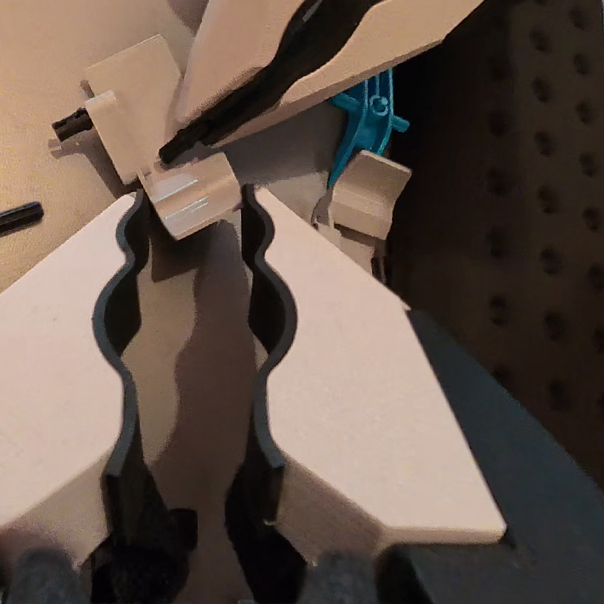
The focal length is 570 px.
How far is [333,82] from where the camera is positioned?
0.139 m

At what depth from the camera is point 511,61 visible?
212mm

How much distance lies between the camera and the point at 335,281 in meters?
0.104

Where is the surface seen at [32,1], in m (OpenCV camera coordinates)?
(-0.073, -0.082, 0.139)

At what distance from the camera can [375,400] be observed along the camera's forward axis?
8.3 centimetres

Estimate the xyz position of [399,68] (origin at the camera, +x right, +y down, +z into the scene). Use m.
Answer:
(0.032, -0.082, 0.203)

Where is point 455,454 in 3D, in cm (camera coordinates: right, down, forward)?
(1.8, 1.8, 7.7)

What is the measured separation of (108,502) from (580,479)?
5.7 centimetres

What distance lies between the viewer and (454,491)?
0.073 meters

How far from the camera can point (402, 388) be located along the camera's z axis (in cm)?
8.5

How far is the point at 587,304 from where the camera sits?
0.211 meters

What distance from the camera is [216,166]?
5.71 inches

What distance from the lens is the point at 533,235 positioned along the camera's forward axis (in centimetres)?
20.2
